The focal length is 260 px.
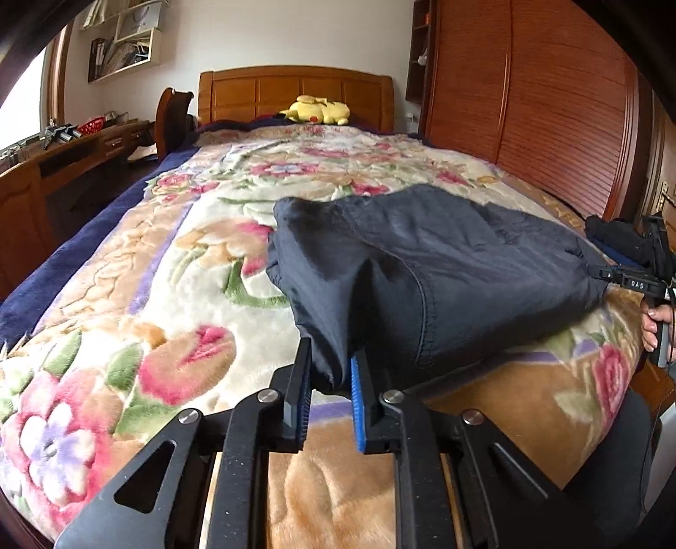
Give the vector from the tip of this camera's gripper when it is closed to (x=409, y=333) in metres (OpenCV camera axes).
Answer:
(0.044, -0.007, 0.009)

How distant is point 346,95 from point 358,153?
100.3 centimetres

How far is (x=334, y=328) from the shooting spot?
11.6cm

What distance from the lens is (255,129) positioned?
1.299 m

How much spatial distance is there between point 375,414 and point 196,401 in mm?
128

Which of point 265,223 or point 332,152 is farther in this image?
point 332,152

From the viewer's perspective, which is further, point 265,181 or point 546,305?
point 265,181

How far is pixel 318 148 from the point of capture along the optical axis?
3.306 ft

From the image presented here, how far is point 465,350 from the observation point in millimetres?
143

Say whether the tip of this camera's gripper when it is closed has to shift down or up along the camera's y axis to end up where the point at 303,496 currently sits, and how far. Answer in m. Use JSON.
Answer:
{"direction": "down", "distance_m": 0.072}

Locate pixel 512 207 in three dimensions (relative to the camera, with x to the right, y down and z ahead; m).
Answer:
(0.530, -0.224, 0.604)

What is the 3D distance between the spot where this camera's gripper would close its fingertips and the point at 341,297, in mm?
30

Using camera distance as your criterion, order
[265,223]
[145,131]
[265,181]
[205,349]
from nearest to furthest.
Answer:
[205,349], [265,223], [265,181], [145,131]

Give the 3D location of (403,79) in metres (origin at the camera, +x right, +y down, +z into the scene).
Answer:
(0.600, -1.692, 1.607)

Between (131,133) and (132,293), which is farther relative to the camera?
(131,133)

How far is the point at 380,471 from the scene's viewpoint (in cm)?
11.1

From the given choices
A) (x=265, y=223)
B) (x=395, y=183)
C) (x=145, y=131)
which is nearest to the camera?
(x=265, y=223)

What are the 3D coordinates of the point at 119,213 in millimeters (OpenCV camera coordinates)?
(-449, -148, 402)

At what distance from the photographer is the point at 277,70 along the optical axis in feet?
4.402

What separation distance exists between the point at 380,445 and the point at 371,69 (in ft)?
7.474

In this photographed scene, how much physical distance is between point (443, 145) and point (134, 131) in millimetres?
2036

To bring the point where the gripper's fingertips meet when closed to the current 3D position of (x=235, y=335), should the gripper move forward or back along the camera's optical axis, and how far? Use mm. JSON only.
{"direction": "forward", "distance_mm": 68}

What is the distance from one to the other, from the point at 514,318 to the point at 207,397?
216 millimetres

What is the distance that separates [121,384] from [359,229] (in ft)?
0.901

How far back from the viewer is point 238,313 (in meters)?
0.223

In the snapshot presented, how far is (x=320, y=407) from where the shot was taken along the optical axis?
0.474 ft

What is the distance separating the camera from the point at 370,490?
0.334 ft
